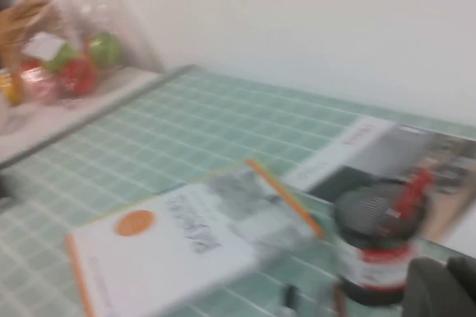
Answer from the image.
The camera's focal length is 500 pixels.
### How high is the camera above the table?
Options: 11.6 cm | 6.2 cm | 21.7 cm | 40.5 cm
40.5 cm

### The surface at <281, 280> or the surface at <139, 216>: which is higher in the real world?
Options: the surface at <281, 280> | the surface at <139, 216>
the surface at <139, 216>

